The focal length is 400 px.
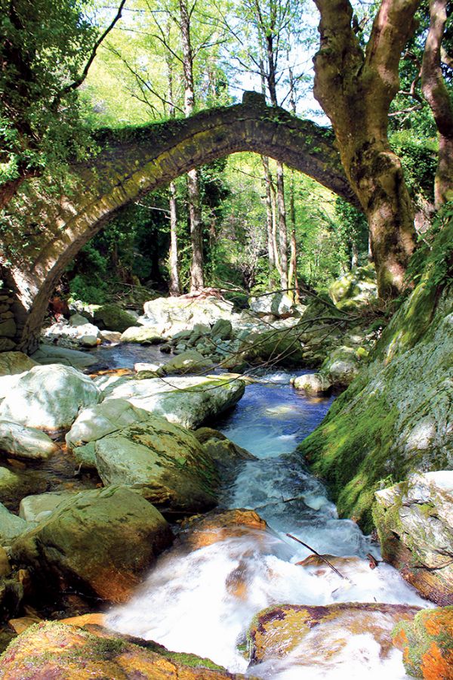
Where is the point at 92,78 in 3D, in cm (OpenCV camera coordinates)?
(-856, -1666, 2586)

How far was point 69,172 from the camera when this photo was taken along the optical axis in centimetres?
770

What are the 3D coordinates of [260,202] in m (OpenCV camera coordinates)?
(2.19, -8.75, 25.86)

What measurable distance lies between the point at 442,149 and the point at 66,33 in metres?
5.55

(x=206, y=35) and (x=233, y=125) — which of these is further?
(x=206, y=35)

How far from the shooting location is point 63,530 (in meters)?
2.61

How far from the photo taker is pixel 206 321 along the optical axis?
14.9 meters

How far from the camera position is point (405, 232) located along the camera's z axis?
14.9 ft

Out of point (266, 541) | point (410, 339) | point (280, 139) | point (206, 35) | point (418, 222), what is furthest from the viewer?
point (206, 35)

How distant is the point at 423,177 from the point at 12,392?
11505 millimetres

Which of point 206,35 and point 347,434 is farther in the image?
point 206,35

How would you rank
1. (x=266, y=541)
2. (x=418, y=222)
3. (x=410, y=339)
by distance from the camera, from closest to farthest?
1. (x=266, y=541)
2. (x=410, y=339)
3. (x=418, y=222)

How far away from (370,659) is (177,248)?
1990 centimetres

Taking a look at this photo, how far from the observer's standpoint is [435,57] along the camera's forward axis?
5457 mm

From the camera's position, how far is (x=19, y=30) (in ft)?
17.1

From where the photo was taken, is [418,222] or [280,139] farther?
[418,222]

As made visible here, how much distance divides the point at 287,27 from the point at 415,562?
722 inches

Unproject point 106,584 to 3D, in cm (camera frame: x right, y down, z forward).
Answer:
(-74, 152, 251)

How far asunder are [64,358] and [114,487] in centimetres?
711

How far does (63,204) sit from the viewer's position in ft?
27.2

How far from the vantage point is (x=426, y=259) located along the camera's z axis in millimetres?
3852

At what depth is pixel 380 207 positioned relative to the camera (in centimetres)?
465

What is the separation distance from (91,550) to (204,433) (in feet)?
9.05
